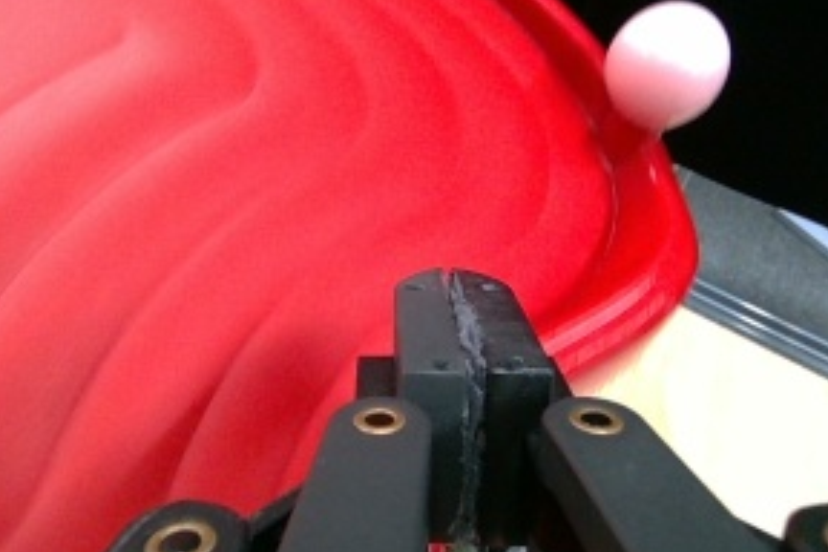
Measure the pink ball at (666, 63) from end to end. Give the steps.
True size ≈ 3.2 cm
Endpoints: (626, 23), (710, 106)
Size in pixels = √((710 − 626)² + (106 − 23)²) = 118 px
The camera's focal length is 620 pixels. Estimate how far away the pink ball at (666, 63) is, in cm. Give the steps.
Distance from the camera = focal length × true size ÷ size in pixels = 620 × 3.2 ÷ 118 = 16.8 cm
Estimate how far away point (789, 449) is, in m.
0.489
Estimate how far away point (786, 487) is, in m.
0.471
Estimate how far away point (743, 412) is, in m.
0.503
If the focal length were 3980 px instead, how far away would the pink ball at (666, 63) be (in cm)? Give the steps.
Distance from the camera = focal length × true size ÷ size in pixels = 3980 × 3.2 ÷ 118 = 107.9 cm
